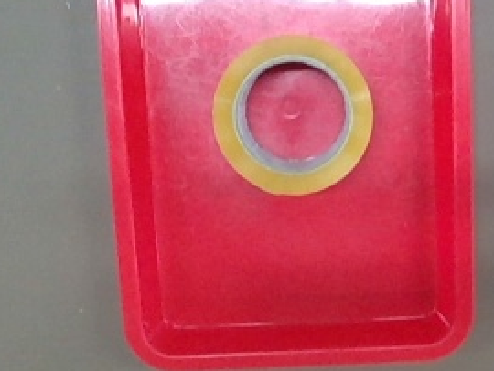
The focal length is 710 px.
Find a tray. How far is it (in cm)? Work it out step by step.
Pixel: (297, 275)
Edge pixels: (109, 148), (471, 134)
Size in pixels = sqrt((471 - 109)^2 + (148 - 134)^2) = 362 px
Actual size ≈ 26.4 cm
Depth = focal length * actual size / size in pixels = 710 * 26.4 / 362 = 51.8 cm
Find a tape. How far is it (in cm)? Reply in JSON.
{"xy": [227, 119], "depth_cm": 49.0}
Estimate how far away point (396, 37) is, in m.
0.54
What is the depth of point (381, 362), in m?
0.57
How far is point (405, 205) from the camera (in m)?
0.55
